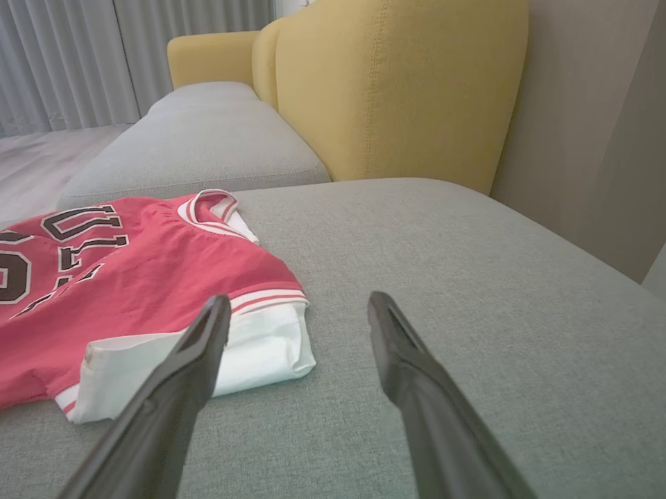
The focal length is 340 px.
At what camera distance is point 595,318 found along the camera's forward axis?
27.2cm

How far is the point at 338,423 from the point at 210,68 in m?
3.003

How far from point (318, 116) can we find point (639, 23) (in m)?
0.584

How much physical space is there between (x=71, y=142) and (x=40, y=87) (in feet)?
2.851

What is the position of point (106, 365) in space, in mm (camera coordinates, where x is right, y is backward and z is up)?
(-122, -166, -62)

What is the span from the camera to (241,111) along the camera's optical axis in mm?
1203

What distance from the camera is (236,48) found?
258.0 centimetres

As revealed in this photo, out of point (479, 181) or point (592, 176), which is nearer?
point (592, 176)

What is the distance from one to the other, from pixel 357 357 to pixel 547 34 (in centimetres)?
67.7

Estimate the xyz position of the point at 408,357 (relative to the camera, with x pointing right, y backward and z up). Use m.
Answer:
(0.018, -0.083, -0.026)

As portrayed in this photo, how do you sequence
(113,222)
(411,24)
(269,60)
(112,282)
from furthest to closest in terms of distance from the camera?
(269,60) → (411,24) → (113,222) → (112,282)

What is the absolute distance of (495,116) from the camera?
2.261ft

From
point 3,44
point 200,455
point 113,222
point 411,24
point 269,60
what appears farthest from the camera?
point 3,44

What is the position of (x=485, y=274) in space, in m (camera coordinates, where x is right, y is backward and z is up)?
(0.130, -0.308, -0.022)

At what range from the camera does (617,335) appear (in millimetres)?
259

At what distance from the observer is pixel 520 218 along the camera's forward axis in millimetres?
434

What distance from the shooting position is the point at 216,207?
1.210 ft

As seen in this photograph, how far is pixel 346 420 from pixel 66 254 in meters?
0.262

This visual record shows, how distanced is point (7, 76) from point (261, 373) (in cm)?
428.5

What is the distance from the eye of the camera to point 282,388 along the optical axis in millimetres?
199

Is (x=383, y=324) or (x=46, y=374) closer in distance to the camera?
(x=383, y=324)

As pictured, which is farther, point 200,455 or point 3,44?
point 3,44

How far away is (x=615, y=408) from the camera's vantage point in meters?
0.209
